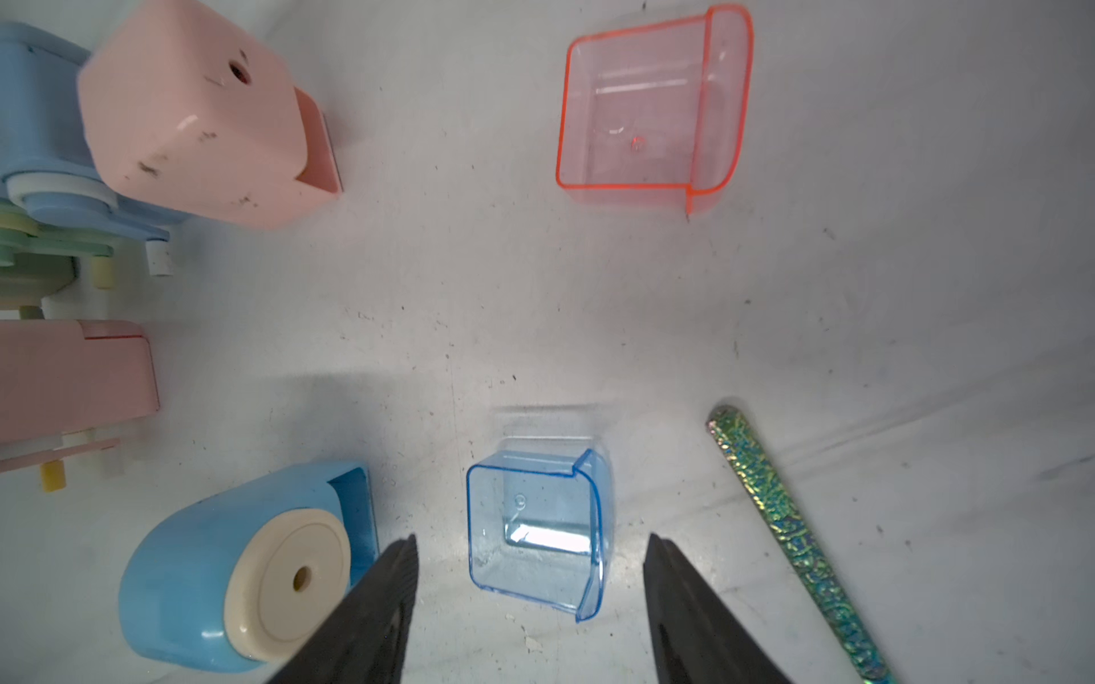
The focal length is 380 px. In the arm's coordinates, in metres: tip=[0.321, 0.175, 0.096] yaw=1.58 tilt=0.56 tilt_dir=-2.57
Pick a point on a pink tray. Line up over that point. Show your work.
Pink tray: pixel (656, 86)
Spot straight below the gripper: (593, 462)
Offset right in the image: about 0.027 m
Offset up in the image: about 0.151 m
Image right, in the arm's axes = (cos(yaw), sin(yaw)) = (cos(1.58), sin(1.58)) = (-0.009, 1.000)
Image up, in the arm's axes = (-sin(yaw), cos(yaw)) = (-1.000, -0.009)
Move = offset right * image right + offset up * image up = 0.027 * (-0.009, 1.000) + 0.151 * (-1.000, -0.009) = (-0.151, 0.026) m
New position = tip + move = (0.321, 0.175) + (-0.151, 0.026) = (0.170, 0.201) m
Length of the move = sqrt((-0.151)^2 + 0.026^2) = 0.153 m
Lined up to begin with (within 0.02 m)? 0.153 >= 0.02, so no
